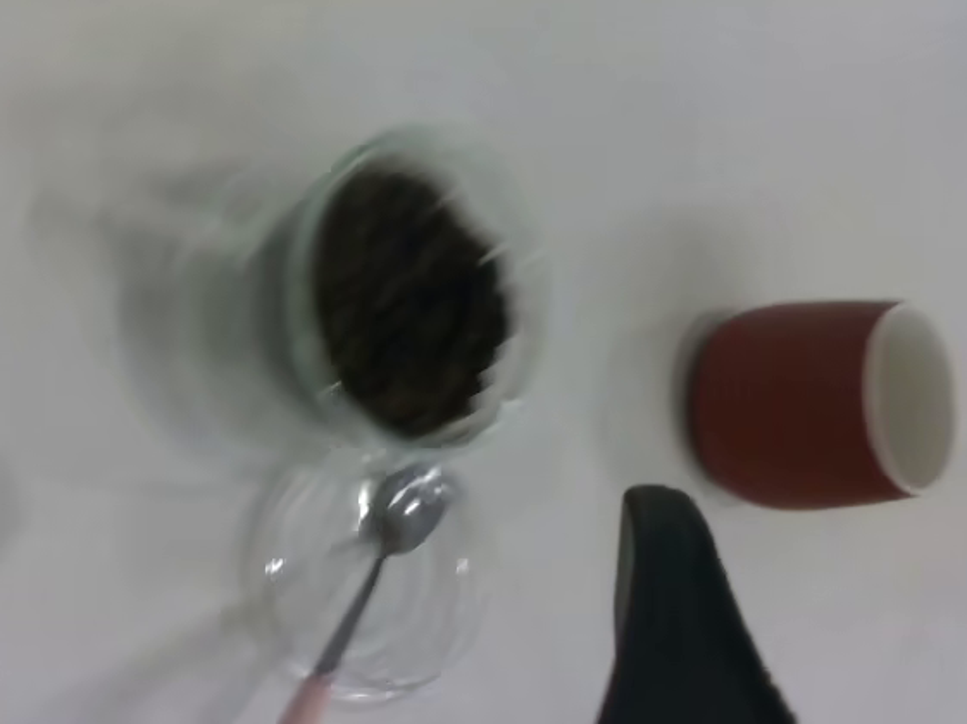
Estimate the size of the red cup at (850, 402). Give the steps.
Real span ~ 11.0 cm
Endpoints: (688, 412), (951, 397)
Apparent span = sqrt((951 - 688)**2 + (412 - 397)**2) = 263 px
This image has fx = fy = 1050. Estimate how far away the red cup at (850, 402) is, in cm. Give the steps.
Distance from the camera = focal length * real span / apparent span = 1050 * 11.0 / 263 = 43.9 cm
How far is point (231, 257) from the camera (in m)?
0.338
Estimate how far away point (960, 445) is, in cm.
65.2
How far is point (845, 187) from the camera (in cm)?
60.1
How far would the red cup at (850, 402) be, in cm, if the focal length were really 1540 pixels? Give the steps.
Distance from the camera = focal length * real span / apparent span = 1540 * 11.0 / 263 = 64.4 cm
